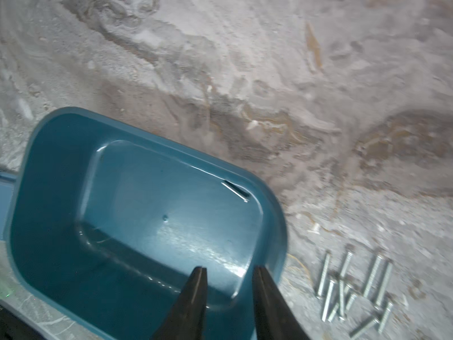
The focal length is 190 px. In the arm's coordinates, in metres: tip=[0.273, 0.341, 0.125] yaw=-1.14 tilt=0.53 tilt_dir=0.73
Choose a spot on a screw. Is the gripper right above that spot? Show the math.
Screw: pixel (328, 254)
Where the gripper would land: (252, 223)
Gap right in the image ≈ 0.076 m
Gap up in the image ≈ -0.026 m
Image right, in the arm's axes = (cos(yaw), sin(yaw)) = (cos(-1.14), sin(-1.14)) = (0.418, -0.909)
Image up, in the arm's axes = (-sin(yaw), cos(yaw)) = (0.909, 0.418)
Move = gap right × image right + gap up × image up = 0.076 × (0.418, -0.909) + (-0.026) × (0.909, 0.418) = (0.008, -0.080) m
Target = tip + move = (0.273, 0.341) + (0.008, -0.080) = (0.281, 0.261) m
Length of the move = √(0.008² + (-0.080)²) = 0.080 m
Lined up (within 0.02 m)? 0.080 ≥ 0.02, so no
